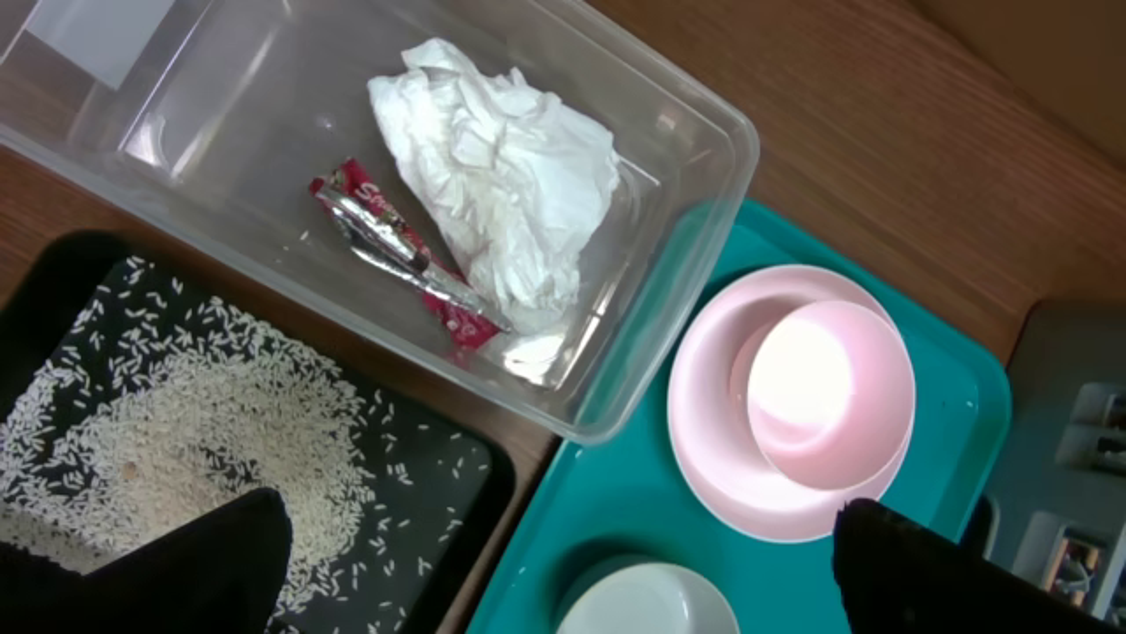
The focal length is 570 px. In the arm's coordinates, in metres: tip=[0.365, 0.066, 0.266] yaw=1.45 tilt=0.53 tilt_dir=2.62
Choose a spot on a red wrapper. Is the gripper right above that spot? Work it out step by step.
Red wrapper: at (470, 328)
Going straight down, the gripper lands at: (480, 400)
Error right in the picture ≈ 0.000 m
Error up in the picture ≈ 0.033 m
Picture right, in the arm's axes = (cos(yaw), sin(yaw)) = (cos(1.45), sin(1.45)) = (0.121, 0.993)
Picture up, in the arm's axes = (-sin(yaw), cos(yaw)) = (-0.993, 0.121)
Move = error right * picture right + error up * picture up = 0.000 * (0.121, 0.993) + 0.033 * (-0.993, 0.121) = (-0.033, 0.004) m
Goal = tip + move = (0.365, 0.066) + (-0.033, 0.004) = (0.332, 0.070) m
Length of the move = sqrt((-0.033)^2 + 0.004^2) = 0.033 m
Lined up (within 0.02 m)? 0.033 >= 0.02, so no
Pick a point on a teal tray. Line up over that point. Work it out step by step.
Teal tray: at (616, 508)
Going straight down, the gripper lands at: (480, 400)
Error right in the picture ≈ 0.098 m
Error up in the picture ≈ -0.084 m
Picture right, in the arm's axes = (cos(yaw), sin(yaw)) = (cos(1.45), sin(1.45)) = (0.121, 0.993)
Picture up, in the arm's axes = (-sin(yaw), cos(yaw)) = (-0.993, 0.121)
Move = error right * picture right + error up * picture up = 0.098 * (0.121, 0.993) + (-0.084) * (-0.993, 0.121) = (0.095, 0.087) m
Goal = tip + move = (0.365, 0.066) + (0.095, 0.087) = (0.460, 0.153) m
Length of the move = sqrt(0.095^2 + 0.087^2) = 0.129 m
Lined up already (within 0.02 m)? 0.129 >= 0.02, so no
